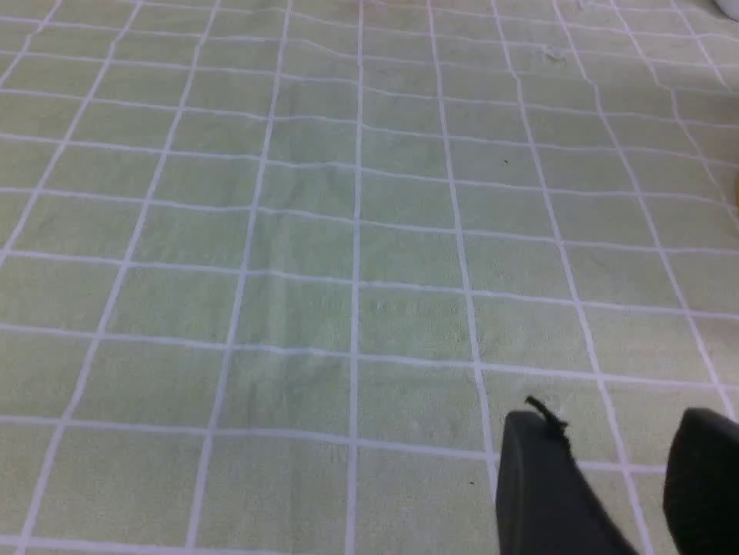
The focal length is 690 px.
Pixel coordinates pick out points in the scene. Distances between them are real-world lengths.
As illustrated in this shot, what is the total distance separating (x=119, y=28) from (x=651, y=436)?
1.247 ft

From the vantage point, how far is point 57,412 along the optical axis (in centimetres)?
23.6

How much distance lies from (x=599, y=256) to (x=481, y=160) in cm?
8.7

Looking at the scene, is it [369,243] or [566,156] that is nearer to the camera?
[369,243]

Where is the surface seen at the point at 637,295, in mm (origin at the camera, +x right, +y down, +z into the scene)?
(121, 8, 320)

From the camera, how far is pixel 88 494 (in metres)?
0.217

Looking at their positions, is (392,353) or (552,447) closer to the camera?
(552,447)

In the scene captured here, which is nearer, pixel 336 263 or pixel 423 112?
pixel 336 263

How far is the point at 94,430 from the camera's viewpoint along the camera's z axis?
233 millimetres

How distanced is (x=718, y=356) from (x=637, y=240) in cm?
7.3

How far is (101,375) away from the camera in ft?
0.818

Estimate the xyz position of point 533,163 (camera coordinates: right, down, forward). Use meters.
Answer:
(0.090, -0.063, 0.389)

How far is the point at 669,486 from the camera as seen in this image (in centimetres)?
11.9

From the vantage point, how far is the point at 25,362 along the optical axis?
0.248 m

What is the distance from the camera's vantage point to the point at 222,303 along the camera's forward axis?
28.3 cm

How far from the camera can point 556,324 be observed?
0.300 metres

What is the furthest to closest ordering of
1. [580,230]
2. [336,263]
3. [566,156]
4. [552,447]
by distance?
[566,156] → [580,230] → [336,263] → [552,447]

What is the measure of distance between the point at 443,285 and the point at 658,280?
0.104 metres

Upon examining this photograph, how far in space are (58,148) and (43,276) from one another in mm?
92

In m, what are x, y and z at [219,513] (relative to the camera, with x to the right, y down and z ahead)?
(-0.048, 0.075, 0.219)

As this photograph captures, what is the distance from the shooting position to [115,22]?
439 millimetres

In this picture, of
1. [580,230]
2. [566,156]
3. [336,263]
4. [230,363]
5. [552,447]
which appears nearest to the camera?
[552,447]

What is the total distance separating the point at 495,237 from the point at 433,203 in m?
0.036
